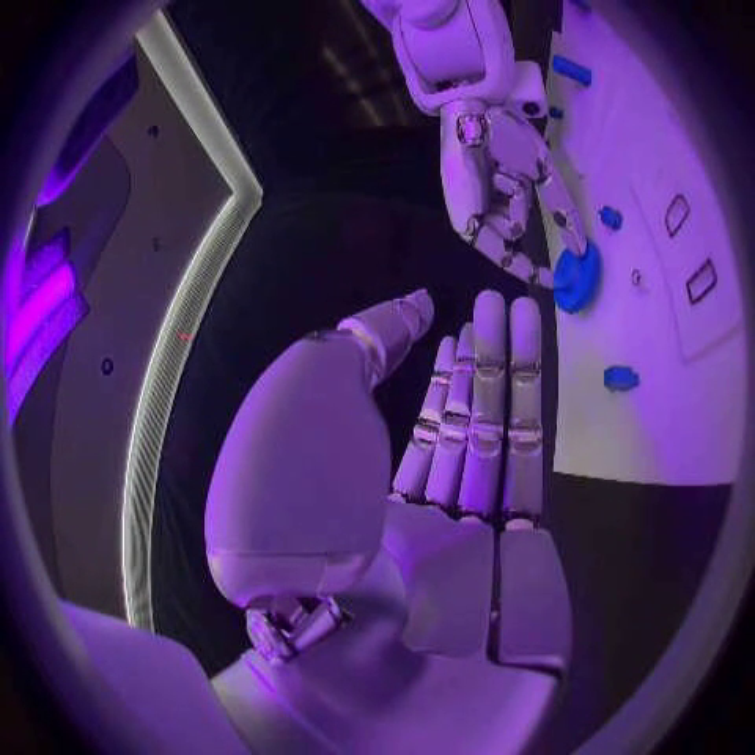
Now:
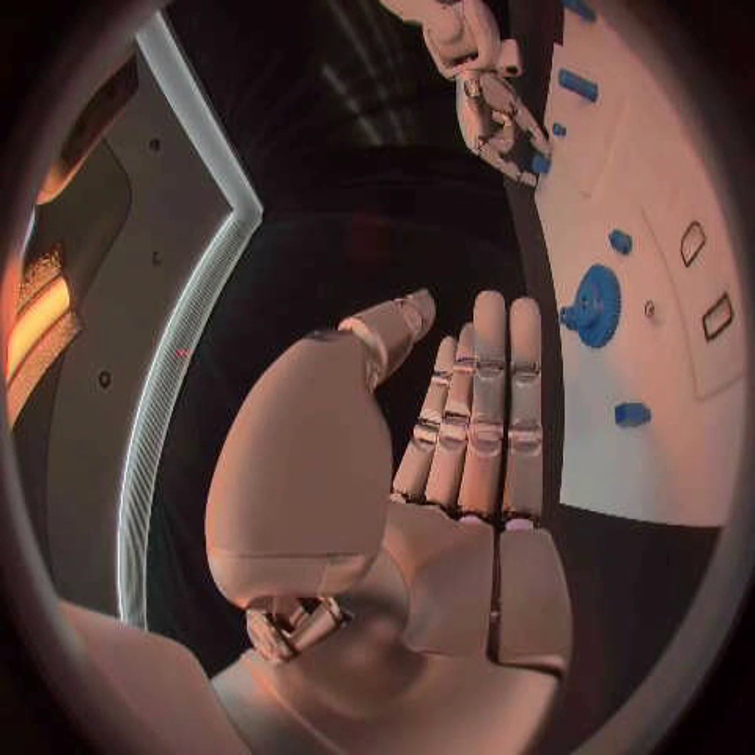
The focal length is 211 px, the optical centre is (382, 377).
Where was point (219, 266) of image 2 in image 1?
[219, 251]
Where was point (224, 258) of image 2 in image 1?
[224, 243]
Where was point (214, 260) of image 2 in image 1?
[214, 244]
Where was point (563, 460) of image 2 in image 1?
[557, 429]
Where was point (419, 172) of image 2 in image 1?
[420, 155]
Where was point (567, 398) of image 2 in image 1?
[560, 370]
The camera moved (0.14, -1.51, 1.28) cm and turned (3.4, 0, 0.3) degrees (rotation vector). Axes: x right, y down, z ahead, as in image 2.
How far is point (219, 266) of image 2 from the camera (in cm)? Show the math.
Match in image 1: (219, 251)
Lens distortion: too large to triangulate
Estimated depth ≈ 146.3 cm
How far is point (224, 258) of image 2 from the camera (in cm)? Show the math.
Match in image 1: (224, 243)
Lens distortion: too large to triangulate
Estimated depth ≈ 146.5 cm
